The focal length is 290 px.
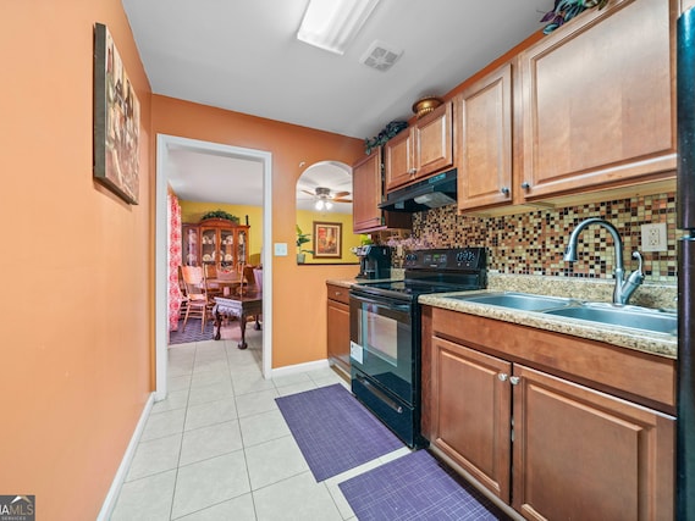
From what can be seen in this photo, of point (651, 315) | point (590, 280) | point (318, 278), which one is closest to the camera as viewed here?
point (651, 315)

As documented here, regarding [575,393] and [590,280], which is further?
[590,280]

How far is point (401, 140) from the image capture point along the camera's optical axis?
7.31 feet

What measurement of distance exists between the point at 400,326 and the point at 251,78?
1.96m

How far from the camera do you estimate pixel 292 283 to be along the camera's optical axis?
267cm

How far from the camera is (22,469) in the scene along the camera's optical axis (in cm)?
68

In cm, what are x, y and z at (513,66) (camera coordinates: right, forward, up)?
(82, 142, 96)

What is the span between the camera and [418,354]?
5.10 feet

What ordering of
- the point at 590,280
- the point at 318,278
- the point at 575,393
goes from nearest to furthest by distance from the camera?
1. the point at 575,393
2. the point at 590,280
3. the point at 318,278

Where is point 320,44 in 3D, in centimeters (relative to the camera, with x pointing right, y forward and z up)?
(-16, 170, 128)

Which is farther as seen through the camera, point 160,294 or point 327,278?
point 327,278

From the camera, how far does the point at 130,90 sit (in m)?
1.47

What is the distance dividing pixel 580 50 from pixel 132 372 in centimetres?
271

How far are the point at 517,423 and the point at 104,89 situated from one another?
2.03m

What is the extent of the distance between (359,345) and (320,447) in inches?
26.8

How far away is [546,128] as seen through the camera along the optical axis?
1.29 m

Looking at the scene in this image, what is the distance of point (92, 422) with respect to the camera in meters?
1.07

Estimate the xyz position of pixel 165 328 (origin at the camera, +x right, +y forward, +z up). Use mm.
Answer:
(-1395, 2204, -526)

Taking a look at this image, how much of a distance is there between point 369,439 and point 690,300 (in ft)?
5.19

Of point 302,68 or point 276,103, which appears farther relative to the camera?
point 276,103

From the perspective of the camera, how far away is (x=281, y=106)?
2.37m

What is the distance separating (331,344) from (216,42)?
7.86 ft

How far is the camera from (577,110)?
1.19m
